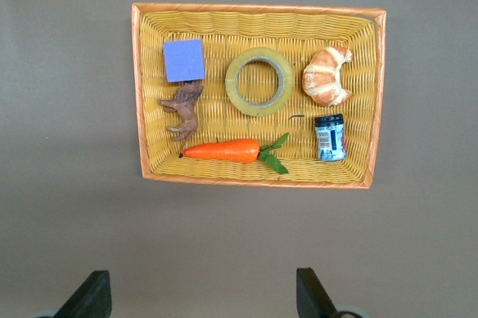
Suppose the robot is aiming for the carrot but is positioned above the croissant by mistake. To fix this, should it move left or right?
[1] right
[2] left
[2]
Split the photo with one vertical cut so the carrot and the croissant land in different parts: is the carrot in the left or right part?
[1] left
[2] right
[1]
